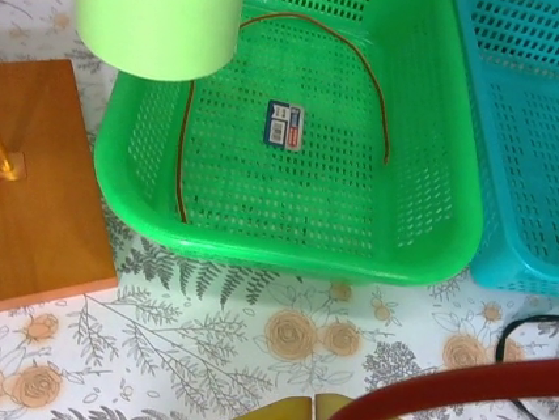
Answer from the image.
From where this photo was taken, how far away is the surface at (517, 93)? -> 589 millimeters
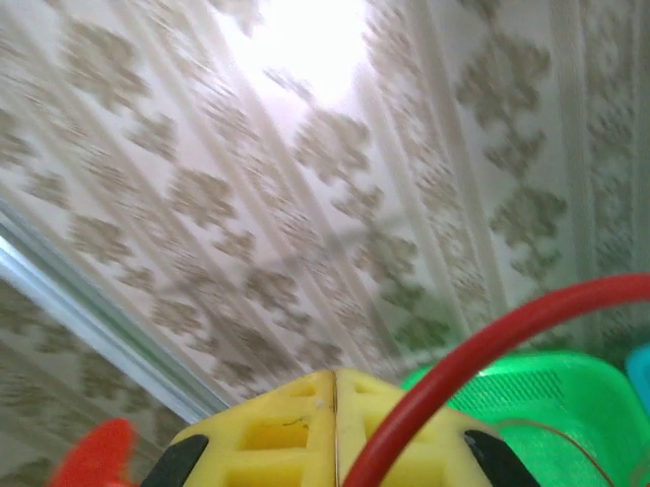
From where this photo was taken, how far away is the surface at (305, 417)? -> 71 millimeters
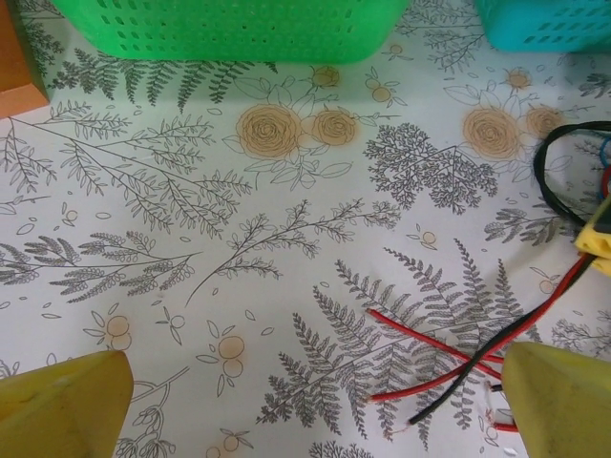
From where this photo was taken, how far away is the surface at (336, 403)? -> 184 millimeters
